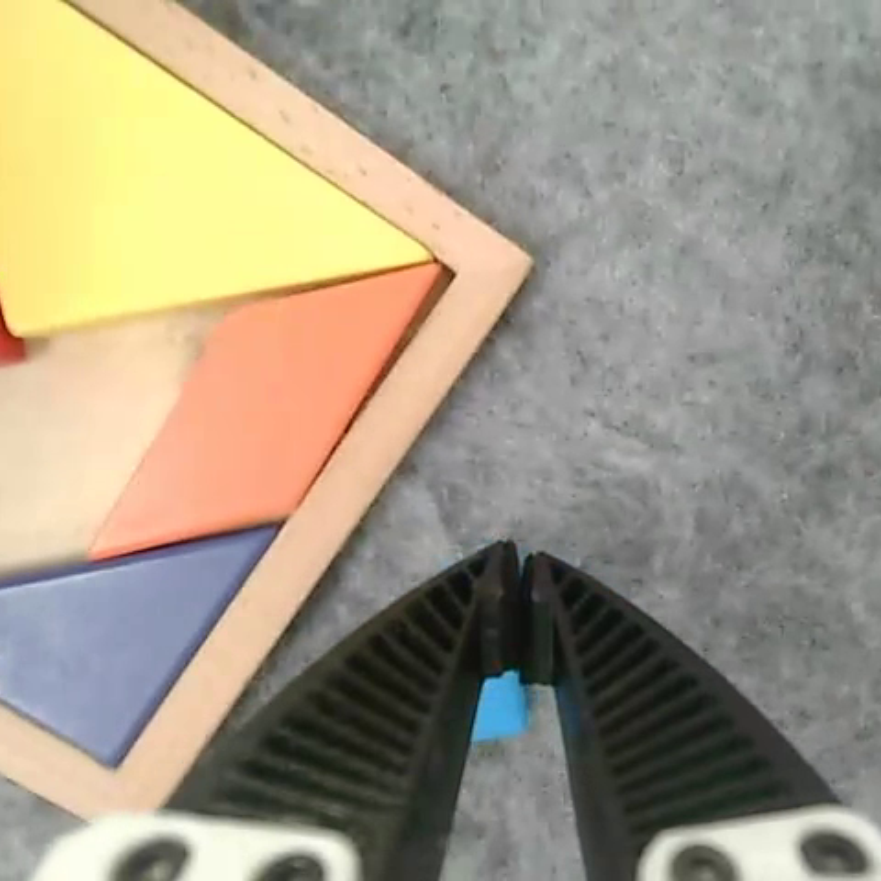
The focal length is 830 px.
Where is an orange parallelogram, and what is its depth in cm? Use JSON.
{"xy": [254, 432], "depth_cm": 14.5}
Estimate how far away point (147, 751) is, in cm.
14.4
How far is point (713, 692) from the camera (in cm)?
9.6
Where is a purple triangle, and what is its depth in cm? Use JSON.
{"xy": [107, 634], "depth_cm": 14.3}
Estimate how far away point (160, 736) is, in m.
0.145
